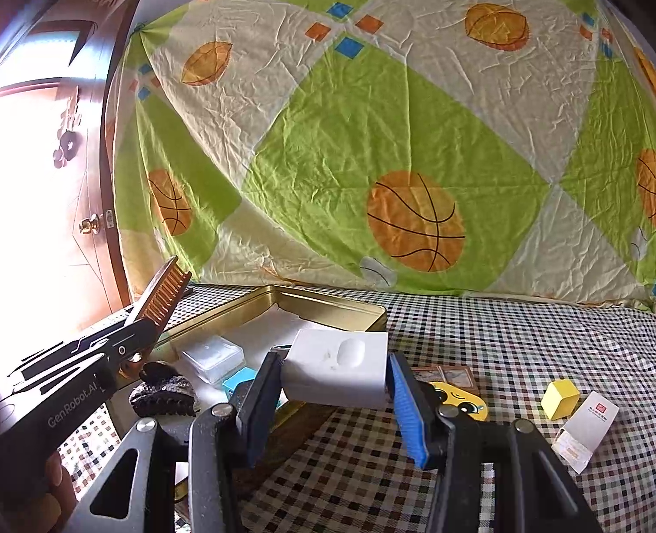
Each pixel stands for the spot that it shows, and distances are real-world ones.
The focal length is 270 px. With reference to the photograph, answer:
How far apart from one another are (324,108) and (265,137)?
113 millimetres

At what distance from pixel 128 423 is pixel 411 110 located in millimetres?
524

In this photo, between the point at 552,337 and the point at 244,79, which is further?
the point at 244,79

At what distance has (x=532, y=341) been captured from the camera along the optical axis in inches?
10.56

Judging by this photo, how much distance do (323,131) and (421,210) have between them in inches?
7.67

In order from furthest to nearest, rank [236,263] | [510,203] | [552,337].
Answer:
[236,263]
[510,203]
[552,337]

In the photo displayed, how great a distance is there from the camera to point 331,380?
0.341 ft

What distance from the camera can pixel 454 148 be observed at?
337 mm

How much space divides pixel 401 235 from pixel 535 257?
23.5 cm

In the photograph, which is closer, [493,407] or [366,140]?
[493,407]

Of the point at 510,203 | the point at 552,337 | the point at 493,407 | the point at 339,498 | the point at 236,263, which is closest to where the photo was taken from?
the point at 339,498

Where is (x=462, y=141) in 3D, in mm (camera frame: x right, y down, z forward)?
(198, -190, 330)

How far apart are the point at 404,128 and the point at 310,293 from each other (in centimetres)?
28.1

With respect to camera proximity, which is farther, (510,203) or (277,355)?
(510,203)

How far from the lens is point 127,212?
55.5 centimetres

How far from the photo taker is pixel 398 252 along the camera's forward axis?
1.354 ft

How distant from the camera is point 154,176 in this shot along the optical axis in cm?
50.2

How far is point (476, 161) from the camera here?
0.332 metres

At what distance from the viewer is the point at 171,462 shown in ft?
0.178

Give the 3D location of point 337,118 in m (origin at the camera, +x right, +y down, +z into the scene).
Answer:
(0.014, -0.233, 0.374)

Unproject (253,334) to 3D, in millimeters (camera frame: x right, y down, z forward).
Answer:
(-101, 90, 340)

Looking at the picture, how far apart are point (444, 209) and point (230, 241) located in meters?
0.400

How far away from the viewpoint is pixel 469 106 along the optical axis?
1.016ft
